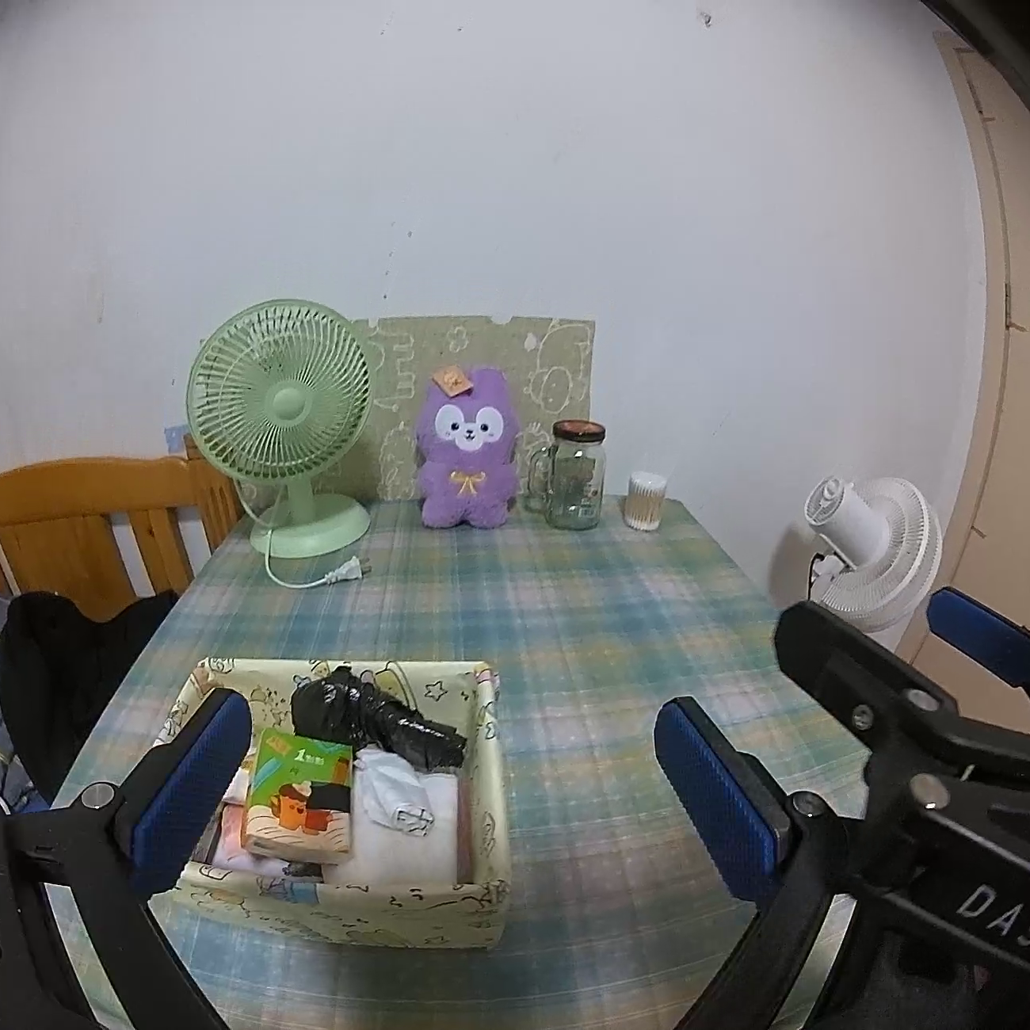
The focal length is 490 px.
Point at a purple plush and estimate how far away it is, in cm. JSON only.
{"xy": [468, 481], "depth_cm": 63.3}
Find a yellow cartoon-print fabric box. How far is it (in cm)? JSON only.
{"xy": [451, 692], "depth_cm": 29.7}
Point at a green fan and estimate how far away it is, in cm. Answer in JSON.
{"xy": [279, 380], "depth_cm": 47.1}
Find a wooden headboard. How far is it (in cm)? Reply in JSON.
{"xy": [46, 513], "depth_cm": 71.7}
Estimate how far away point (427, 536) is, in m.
0.650
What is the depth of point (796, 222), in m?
0.511
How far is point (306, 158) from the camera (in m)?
0.494
